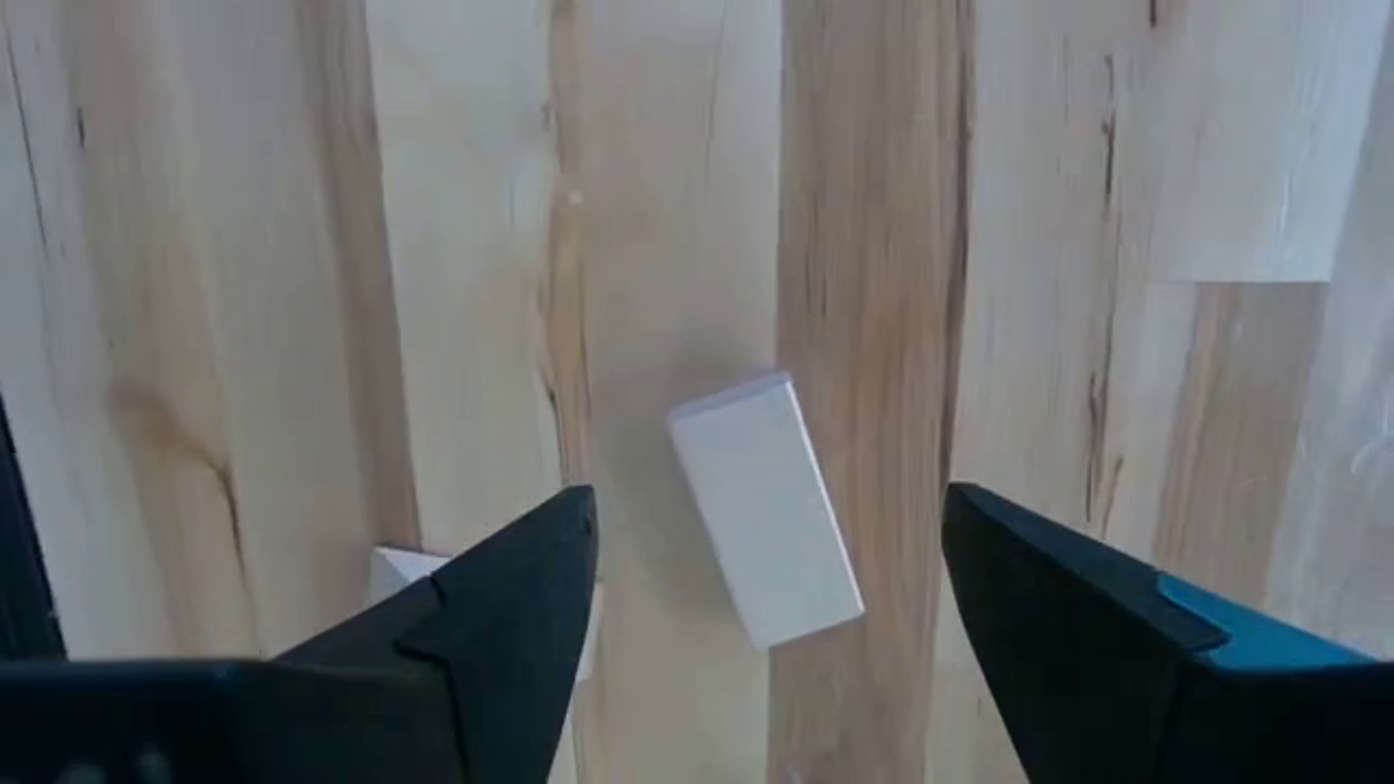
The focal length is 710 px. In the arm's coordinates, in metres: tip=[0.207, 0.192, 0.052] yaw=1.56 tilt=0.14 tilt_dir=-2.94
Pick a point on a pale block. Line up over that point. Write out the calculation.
Pale block: pixel (761, 541)
Going straight down, the gripper lands at: (762, 428)
Gap right in the image ~ 0.000 m
Gap up in the image ~ -0.028 m
Image right, in the arm's axes = (cos(yaw), sin(yaw)) = (cos(1.56), sin(1.56)) = (0.011, 1.000)
Image up, in the arm's axes = (-sin(yaw), cos(yaw)) = (-1.000, 0.011)
Move = gap right * image right + gap up * image up = 0.000 * (0.011, 1.000) + (-0.028) * (-1.000, 0.011) = (0.028, 0.000) m
Target = tip + move = (0.207, 0.192) + (0.028, 0.000) = (0.235, 0.192) m
Length of the move = sqrt(0.028**2 + 0.000**2) = 0.028 m
Lined up before the move (within 0.02 m)? 0.028 >= 0.02, so no
